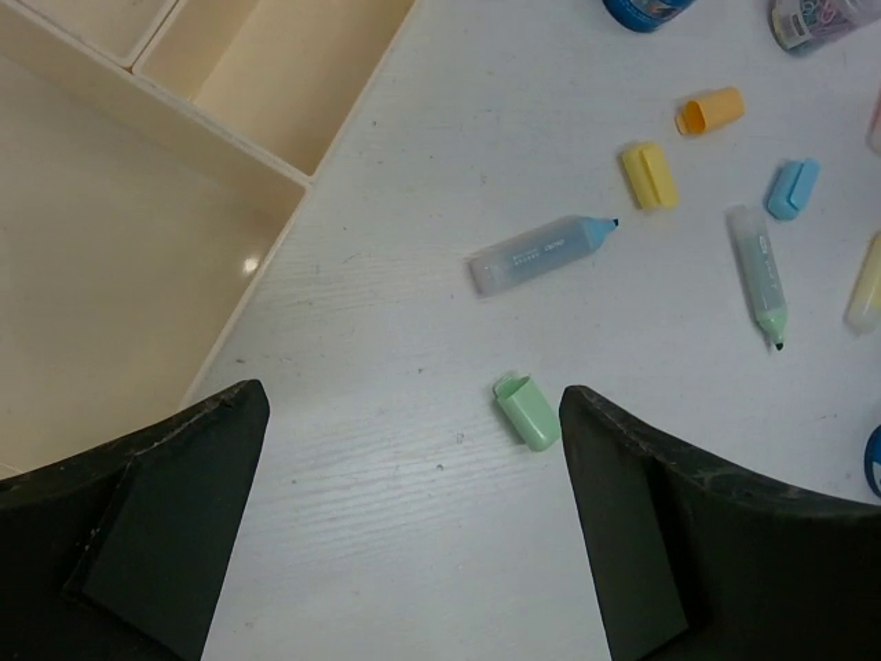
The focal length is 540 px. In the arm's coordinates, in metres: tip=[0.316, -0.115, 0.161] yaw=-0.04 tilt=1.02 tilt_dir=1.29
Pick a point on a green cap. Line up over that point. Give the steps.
Green cap: at (526, 411)
Going straight down, the gripper lands at: (323, 390)
Offset right in the image ≈ 0.111 m
Offset up in the image ≈ -0.012 m
Image right, in the arm's axes = (cos(yaw), sin(yaw)) = (cos(-0.04), sin(-0.04)) = (0.999, -0.040)
Image up, in the arm's axes = (-sin(yaw), cos(yaw)) = (0.040, 0.999)
Move = offset right · image right + offset up · image up = 0.111 · (0.999, -0.040) + (-0.012) · (0.040, 0.999) = (0.110, -0.016) m
Goal = tip + move = (0.316, -0.115) + (0.110, -0.016) = (0.426, -0.131) m
Distance to move = √(0.110² + (-0.016)²) = 0.111 m
Already lined up (within 0.02 m)? 0.111 ≥ 0.02, so no
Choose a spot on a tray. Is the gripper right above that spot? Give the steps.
Tray: at (112, 276)
Going straight down, the gripper lands at: (323, 390)
Offset right in the image ≈ -0.100 m
Offset up in the image ≈ 0.052 m
Image right, in the arm's axes = (cos(yaw), sin(yaw)) = (cos(-0.04), sin(-0.04)) = (0.999, -0.040)
Image up, in the arm's axes = (-sin(yaw), cos(yaw)) = (0.040, 0.999)
Move = offset right · image right + offset up · image up = -0.100 · (0.999, -0.040) + 0.052 · (0.040, 0.999) = (-0.098, 0.056) m
Goal = tip + move = (0.316, -0.115) + (-0.098, 0.056) = (0.218, -0.059) m
Distance to move = √((-0.098)² + 0.056²) = 0.113 m
Lined up (within 0.02 m)? 0.113 ≥ 0.02, so no
